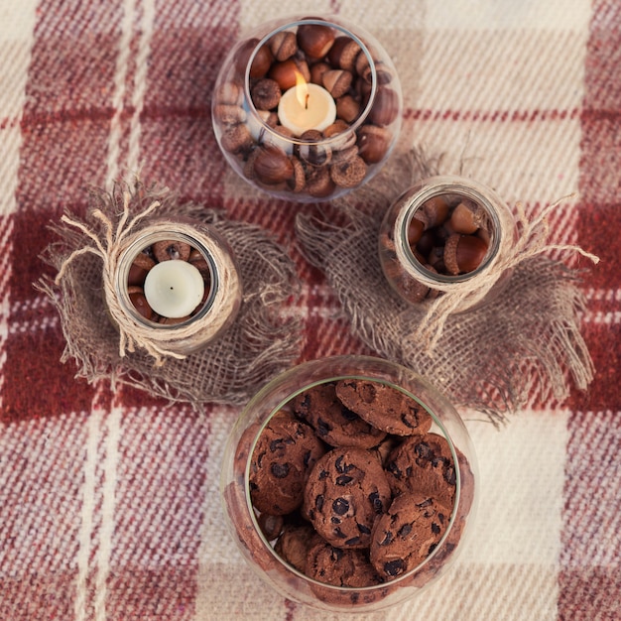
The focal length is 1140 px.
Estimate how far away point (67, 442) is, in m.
0.81
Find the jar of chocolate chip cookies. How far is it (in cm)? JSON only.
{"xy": [349, 483], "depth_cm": 68.1}
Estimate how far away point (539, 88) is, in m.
0.82
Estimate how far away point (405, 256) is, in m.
0.72
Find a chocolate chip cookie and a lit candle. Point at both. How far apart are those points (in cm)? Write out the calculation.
Chocolate chip cookie: pixel (346, 496), depth: about 67.7 cm
Lit candle: pixel (307, 107), depth: about 73.7 cm
Difference across the image: about 24.3 cm
Depth difference = 73.7 - 67.7 = 6.0 cm
Distance = sqrt(difference across the image^2 + depth difference^2) = sqrt(24.3^2 + 6.0^2) = 25.0 cm
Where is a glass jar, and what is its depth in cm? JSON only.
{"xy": [280, 525], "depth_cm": 71.8}
